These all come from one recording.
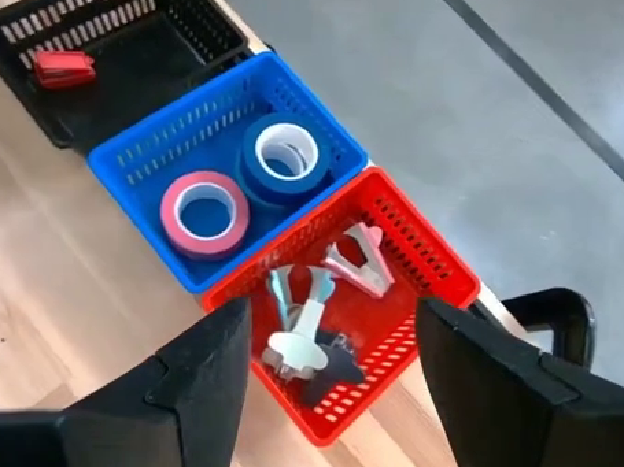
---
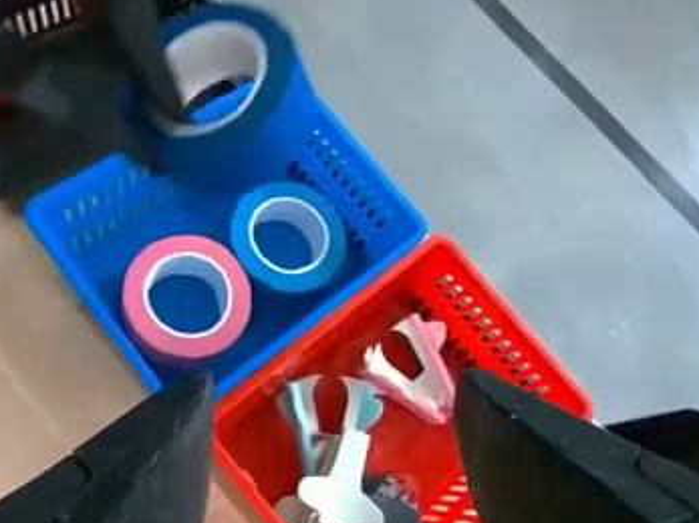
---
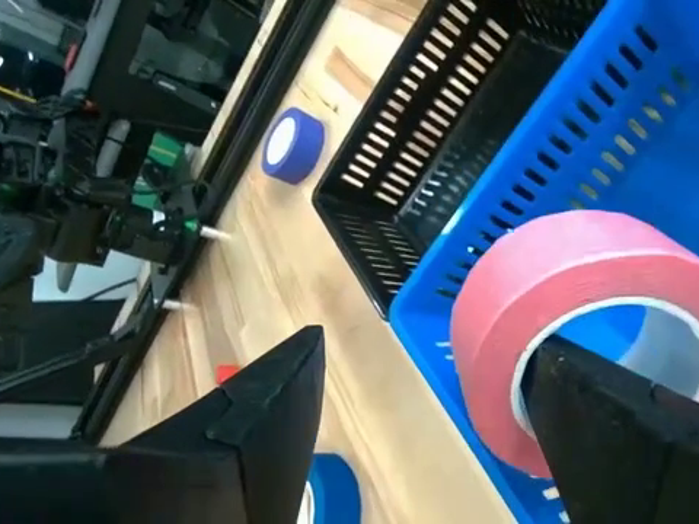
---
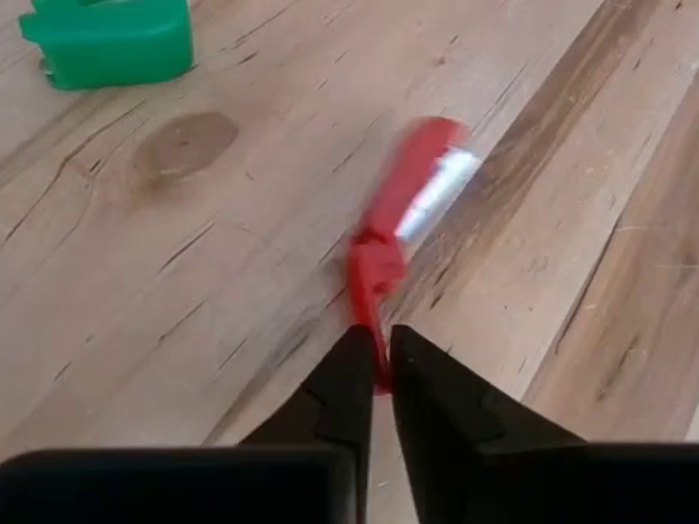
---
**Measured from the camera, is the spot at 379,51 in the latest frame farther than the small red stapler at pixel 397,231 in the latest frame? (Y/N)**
Y

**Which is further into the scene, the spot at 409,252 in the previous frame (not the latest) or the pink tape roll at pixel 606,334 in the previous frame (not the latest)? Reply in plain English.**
I think the spot at 409,252 in the previous frame (not the latest).

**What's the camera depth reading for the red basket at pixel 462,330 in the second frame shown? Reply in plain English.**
It's 33.8 centimetres away.

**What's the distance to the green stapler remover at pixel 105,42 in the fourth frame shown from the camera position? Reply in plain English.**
I'd estimate 11.4 centimetres.

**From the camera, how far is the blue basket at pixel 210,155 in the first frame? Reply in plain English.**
34.1 centimetres, roughly.

